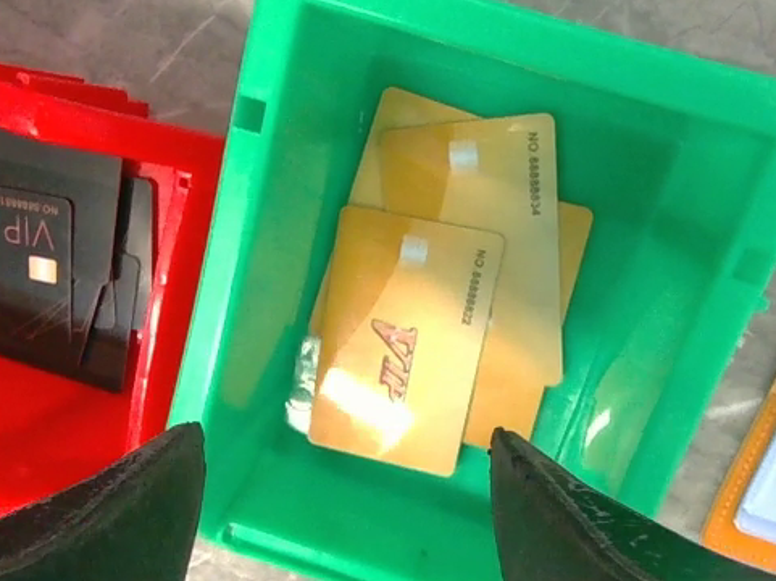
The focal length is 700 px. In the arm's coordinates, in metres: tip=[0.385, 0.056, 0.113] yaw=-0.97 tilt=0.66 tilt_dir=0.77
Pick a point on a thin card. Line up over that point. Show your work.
Thin card: at (417, 267)
Going straight down, the gripper lands at: (391, 348)
Offset right in the picture ≈ 0.008 m
Offset up in the picture ≈ 0.027 m
Picture right, in the arm's axes = (cos(yaw), sin(yaw)) = (cos(-0.97), sin(-0.97)) = (0.565, -0.825)
Picture up, in the arm's axes = (-sin(yaw), cos(yaw)) = (0.825, 0.565)
Move = offset right · picture right + offset up · picture up = 0.008 · (0.565, -0.825) + 0.027 · (0.825, 0.565) = (0.027, 0.009) m
Target = tip + move = (0.385, 0.056) + (0.027, 0.009) = (0.412, 0.065) m
Distance to move = √(0.027² + 0.009²) = 0.028 m
Lined up before the move (within 0.02 m)? 0.028 ≥ 0.02, so no
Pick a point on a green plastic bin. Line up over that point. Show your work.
Green plastic bin: at (710, 160)
Going straight down, the gripper lands at: (391, 348)
Offset right in the picture ≈ 0.085 m
Offset up in the picture ≈ 0.060 m
Picture right, in the arm's axes = (cos(yaw), sin(yaw)) = (cos(-0.97), sin(-0.97)) = (0.565, -0.825)
Picture up, in the arm's axes = (-sin(yaw), cos(yaw)) = (0.825, 0.565)
Move = offset right · picture right + offset up · picture up = 0.085 · (0.565, -0.825) + 0.060 · (0.825, 0.565) = (0.098, -0.036) m
Target = tip + move = (0.385, 0.056) + (0.098, -0.036) = (0.483, 0.020) m
Distance to move = √(0.098² + (-0.036)²) = 0.104 m
Lined up before the move (within 0.02 m)? 0.104 ≥ 0.02, so no
